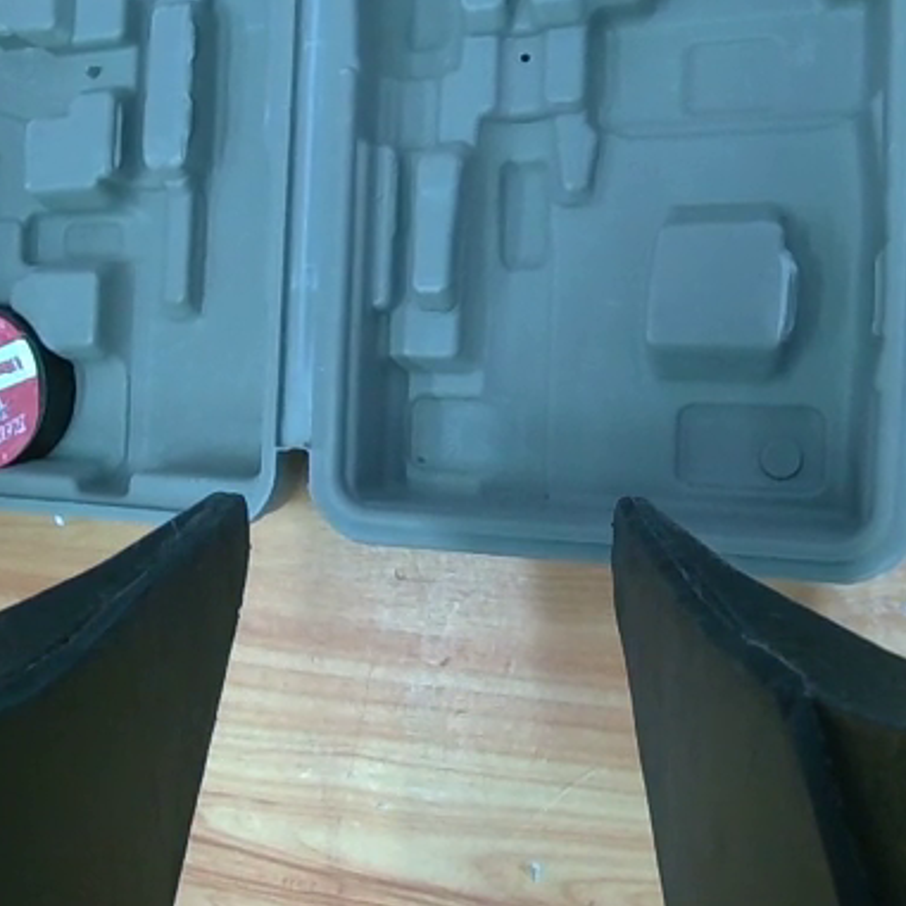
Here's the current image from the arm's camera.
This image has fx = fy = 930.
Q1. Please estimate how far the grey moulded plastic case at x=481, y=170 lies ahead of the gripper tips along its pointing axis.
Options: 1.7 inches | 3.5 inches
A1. 3.5 inches

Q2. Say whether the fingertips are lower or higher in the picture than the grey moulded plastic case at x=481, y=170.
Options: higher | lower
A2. lower

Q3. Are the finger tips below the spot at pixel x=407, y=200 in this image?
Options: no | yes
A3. yes

